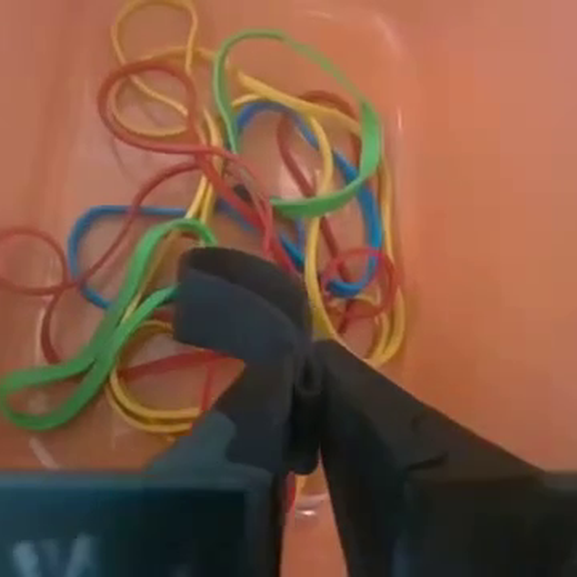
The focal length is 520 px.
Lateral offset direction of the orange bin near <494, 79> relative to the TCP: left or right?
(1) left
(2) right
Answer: (2)
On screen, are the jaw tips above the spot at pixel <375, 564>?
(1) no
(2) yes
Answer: (2)
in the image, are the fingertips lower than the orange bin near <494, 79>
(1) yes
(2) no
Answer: (1)
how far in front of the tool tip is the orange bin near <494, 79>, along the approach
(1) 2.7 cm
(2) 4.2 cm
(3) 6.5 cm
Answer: (3)
